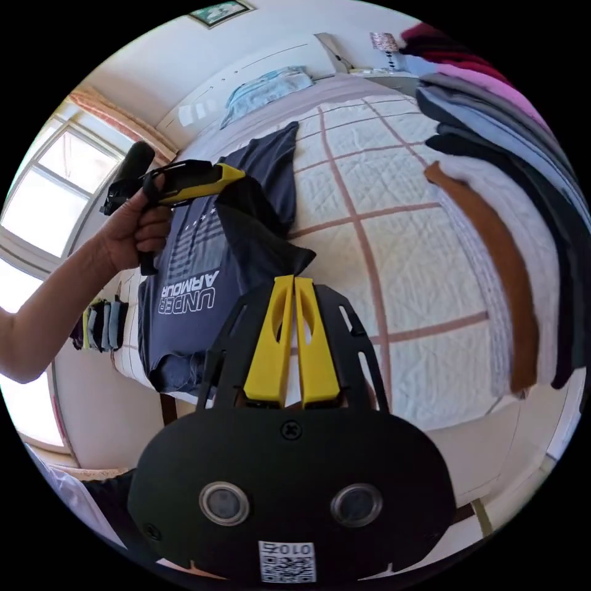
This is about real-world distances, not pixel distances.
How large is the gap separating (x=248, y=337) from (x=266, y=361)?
0.016 meters

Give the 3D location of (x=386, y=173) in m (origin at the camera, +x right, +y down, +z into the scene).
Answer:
(0.166, -0.232, 0.239)

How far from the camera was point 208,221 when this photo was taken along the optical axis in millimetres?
409

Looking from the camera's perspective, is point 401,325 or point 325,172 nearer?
point 401,325

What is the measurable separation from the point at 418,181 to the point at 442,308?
0.732ft

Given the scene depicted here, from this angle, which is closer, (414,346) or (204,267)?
(414,346)

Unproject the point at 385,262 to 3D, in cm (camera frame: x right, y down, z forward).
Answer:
(12.0, -5.1, 21.1)

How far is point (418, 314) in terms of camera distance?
0.589ft

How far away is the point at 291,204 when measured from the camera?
0.299 m

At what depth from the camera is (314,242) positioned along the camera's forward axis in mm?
262

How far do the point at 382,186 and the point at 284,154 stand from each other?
276 mm

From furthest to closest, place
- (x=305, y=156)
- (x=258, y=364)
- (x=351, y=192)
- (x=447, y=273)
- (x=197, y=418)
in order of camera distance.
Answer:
(x=305, y=156) > (x=351, y=192) > (x=447, y=273) > (x=258, y=364) > (x=197, y=418)

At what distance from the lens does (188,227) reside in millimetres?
458

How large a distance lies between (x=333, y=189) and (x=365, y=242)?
133 millimetres

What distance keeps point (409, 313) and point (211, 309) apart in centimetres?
33.3

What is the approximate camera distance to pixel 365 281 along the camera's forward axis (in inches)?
8.51

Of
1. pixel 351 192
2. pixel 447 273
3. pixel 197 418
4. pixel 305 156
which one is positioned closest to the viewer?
pixel 197 418

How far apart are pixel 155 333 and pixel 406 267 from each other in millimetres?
614

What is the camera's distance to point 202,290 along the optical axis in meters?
0.341

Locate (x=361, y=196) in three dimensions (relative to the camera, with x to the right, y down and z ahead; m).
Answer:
(0.111, -0.178, 0.250)

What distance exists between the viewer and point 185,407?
1.045 m

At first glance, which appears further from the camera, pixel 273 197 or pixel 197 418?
pixel 273 197

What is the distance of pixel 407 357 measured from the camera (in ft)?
0.574
